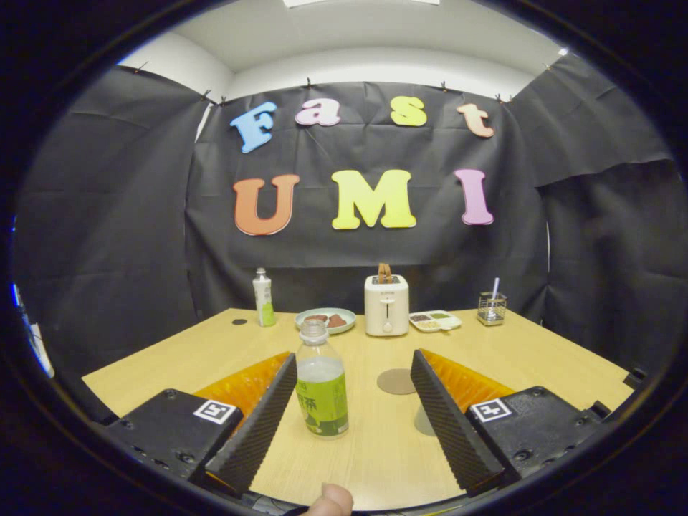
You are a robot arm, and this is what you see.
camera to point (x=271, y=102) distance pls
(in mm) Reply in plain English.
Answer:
I'd estimate 964 millimeters.
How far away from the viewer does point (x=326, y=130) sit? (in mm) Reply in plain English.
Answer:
Around 955 millimeters.
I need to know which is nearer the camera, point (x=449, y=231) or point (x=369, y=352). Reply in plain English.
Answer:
I'd say point (x=369, y=352).
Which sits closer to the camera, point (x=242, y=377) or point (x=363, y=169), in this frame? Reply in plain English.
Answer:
It's point (x=242, y=377).
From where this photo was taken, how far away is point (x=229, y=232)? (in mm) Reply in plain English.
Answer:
It's about 920 millimeters away.
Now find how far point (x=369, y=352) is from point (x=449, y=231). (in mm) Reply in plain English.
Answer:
Estimated: 660 millimeters.
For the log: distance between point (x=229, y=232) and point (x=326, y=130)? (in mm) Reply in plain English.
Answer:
It comes to 711 millimeters.
